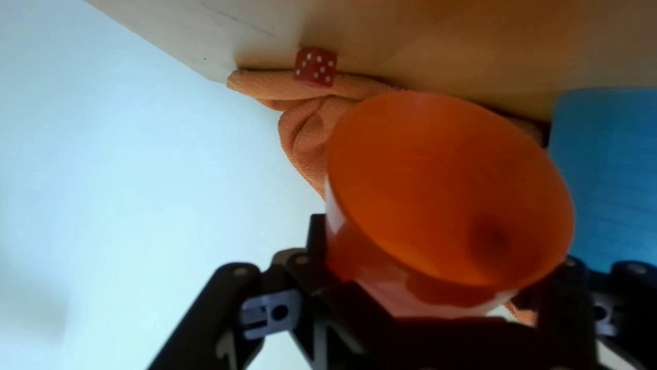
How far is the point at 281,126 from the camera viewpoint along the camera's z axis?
12.47 inches

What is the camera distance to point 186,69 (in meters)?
0.464

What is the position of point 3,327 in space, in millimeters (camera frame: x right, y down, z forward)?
(-474, 203, 546)

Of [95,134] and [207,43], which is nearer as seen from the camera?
[207,43]

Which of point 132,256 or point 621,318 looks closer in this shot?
point 621,318

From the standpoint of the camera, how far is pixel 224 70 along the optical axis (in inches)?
12.63

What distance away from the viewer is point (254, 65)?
0.262m

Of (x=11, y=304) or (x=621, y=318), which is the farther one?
(x=11, y=304)

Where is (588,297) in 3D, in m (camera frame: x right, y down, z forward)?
(0.064, 0.028, 0.094)

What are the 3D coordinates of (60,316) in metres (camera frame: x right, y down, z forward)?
(-0.395, 0.189, 0.549)

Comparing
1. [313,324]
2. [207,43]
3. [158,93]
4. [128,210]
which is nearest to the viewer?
[313,324]

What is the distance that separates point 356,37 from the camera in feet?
0.473

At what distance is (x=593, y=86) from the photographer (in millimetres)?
142

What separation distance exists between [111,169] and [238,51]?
364 millimetres

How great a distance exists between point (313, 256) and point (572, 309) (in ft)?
0.228

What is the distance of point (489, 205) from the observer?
0.445 feet

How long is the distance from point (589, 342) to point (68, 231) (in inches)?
23.77

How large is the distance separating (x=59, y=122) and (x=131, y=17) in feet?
1.193

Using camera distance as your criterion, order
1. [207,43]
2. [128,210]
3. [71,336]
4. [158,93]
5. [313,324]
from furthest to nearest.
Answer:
[71,336], [128,210], [158,93], [207,43], [313,324]

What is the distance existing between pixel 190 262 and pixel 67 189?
18.5 centimetres

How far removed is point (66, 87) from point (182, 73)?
0.458ft

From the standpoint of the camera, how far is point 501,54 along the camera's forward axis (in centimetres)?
12.7

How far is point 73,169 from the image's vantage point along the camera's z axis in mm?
491
